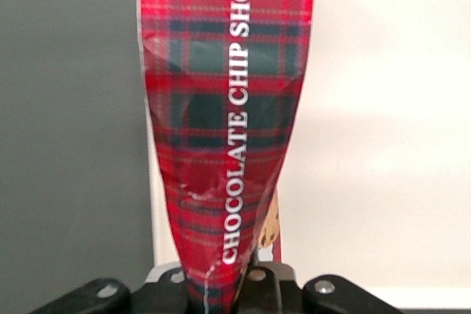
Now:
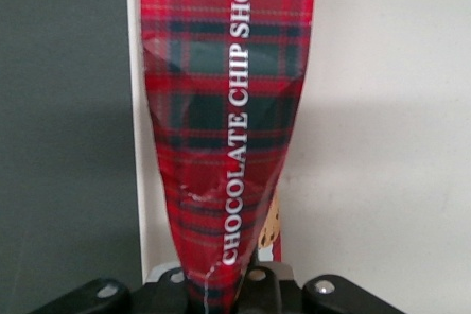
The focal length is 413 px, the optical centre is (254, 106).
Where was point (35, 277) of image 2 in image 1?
[99, 195]
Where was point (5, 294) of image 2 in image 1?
[83, 204]
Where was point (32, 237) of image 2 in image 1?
[98, 171]
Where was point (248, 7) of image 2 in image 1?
moved
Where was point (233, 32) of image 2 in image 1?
moved
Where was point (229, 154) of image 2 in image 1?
moved
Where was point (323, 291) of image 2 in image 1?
on the gripper
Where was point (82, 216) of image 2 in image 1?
[126, 160]
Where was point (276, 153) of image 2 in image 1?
on the gripper
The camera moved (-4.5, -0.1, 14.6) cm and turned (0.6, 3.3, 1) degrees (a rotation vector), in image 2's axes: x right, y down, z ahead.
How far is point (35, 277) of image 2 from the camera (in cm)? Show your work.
Same point in image 1: (99, 195)
Lens distortion: small
Corrected for the turn = (99, 195) rotated by (-0.6, -3.3, -1) degrees = (72, 205)
Shift in y = 205 - 277 = -72 px
Pixels from centre = 205 - 106 = 99 px
Depth = (focal length * move down - pixels from centre * move ahead) / shift = (413 * (-0.1) - 99 * 14.6) / (-72) = (-41.3 - 1445.4) / (-72) = -1486.7 / (-72) = 20.6 cm
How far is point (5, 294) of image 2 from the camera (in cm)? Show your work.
Same point in image 1: (83, 204)
Lens distortion: small
Corrected for the turn = (83, 204) rotated by (-0.6, -3.3, -1) degrees = (56, 214)
Shift in y = 214 - 294 = -80 px
Pixels from centre = 214 - 106 = 108 px
Depth = (focal length * move down - pixels from centre * move ahead) / shift = (413 * (-0.1) - 108 * 14.6) / (-80) = (-41.3 - 1576.8) / (-80) = -1618.1 / (-80) = 20.2 cm
